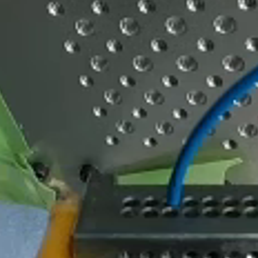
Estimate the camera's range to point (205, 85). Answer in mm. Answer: 290 mm.
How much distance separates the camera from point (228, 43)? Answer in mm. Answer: 268 mm.
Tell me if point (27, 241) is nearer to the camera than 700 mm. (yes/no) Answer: Yes.
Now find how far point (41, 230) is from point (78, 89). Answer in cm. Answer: 15.2 cm.
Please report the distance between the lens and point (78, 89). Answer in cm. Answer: 31.7 cm.
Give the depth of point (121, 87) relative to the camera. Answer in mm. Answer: 307 mm.
